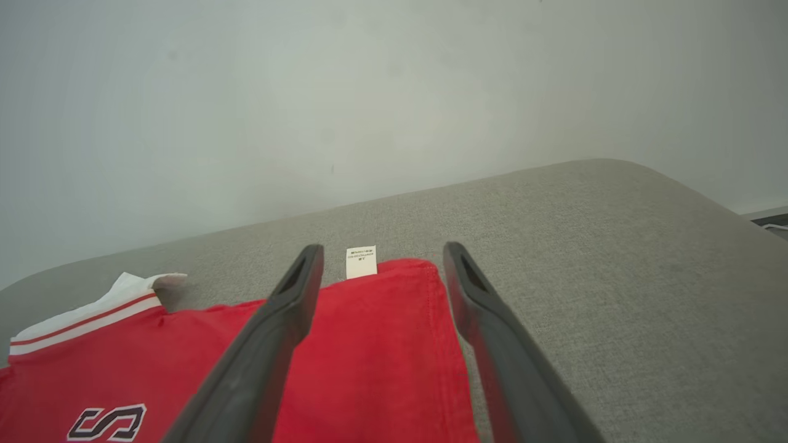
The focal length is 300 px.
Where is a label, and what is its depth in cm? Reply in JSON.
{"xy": [362, 260], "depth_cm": 25.1}
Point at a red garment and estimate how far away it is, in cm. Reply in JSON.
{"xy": [102, 386], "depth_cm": 21.2}
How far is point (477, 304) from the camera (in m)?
0.079
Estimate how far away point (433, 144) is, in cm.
52.5
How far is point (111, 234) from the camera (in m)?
0.590
